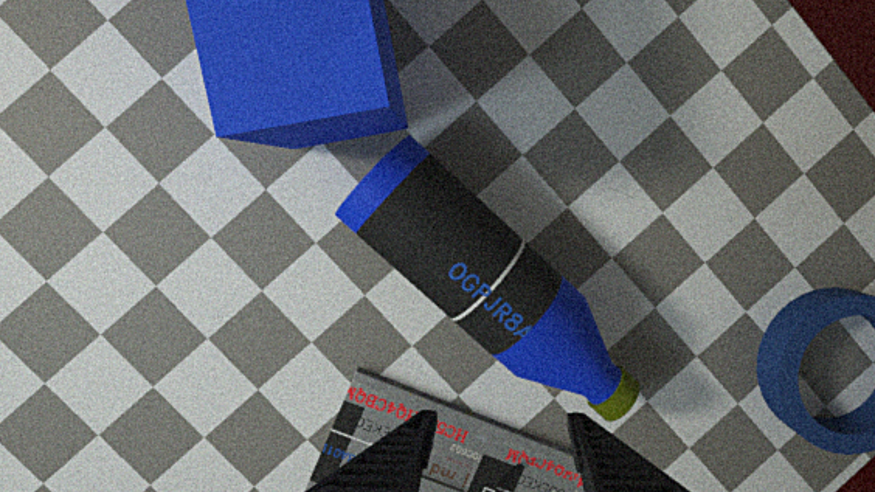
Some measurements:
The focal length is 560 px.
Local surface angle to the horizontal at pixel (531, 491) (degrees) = 0
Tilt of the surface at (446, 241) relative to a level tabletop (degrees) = 5
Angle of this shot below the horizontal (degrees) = 82
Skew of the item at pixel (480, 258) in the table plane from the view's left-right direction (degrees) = 42
